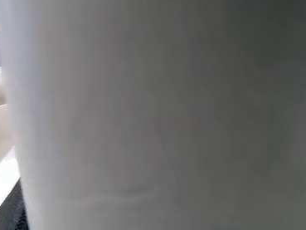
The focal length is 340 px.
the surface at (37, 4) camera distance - 2 inches
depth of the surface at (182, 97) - 2 inches
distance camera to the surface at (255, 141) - 2 inches
